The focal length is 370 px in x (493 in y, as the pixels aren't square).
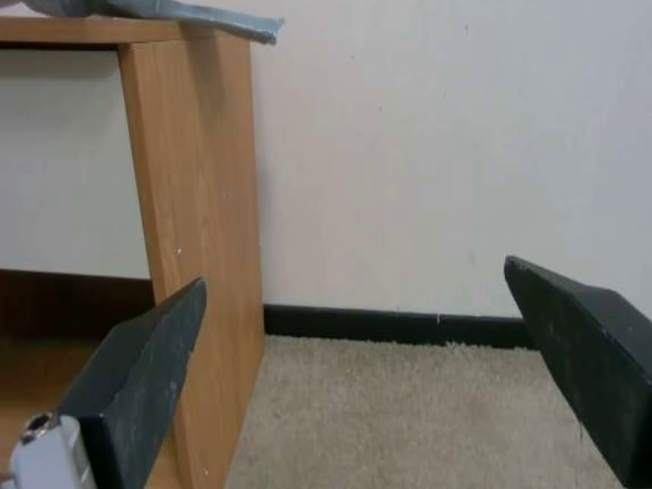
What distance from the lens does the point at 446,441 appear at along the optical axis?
0.605 m

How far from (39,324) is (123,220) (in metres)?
0.453

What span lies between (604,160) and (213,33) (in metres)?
0.690

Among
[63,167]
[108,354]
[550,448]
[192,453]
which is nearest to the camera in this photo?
[108,354]

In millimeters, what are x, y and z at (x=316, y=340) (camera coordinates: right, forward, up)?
(-19, 776, -150)

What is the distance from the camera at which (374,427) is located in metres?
0.620

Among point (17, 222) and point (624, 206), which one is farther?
point (624, 206)

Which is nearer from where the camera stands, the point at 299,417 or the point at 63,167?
the point at 63,167

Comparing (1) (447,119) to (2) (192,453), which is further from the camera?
(1) (447,119)

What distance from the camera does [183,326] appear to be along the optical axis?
4.29 inches

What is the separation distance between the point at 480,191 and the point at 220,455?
0.559 m

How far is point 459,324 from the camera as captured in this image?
78.9cm

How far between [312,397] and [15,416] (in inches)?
17.01

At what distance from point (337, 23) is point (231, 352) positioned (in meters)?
0.426

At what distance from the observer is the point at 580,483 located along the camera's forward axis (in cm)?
55.9

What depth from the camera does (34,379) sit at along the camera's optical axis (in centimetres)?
55.3

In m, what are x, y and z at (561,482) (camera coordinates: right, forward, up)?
(0.363, 0.559, -0.275)

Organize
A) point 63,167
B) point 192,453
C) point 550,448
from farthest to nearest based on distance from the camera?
point 550,448 > point 192,453 > point 63,167

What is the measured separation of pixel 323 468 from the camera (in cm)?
55.6

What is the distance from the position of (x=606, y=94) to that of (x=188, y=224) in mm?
698

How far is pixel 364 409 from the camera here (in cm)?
64.6

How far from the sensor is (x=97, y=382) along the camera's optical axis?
8.0 centimetres

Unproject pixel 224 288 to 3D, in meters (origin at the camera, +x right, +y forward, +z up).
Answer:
(-0.138, 0.500, -0.044)
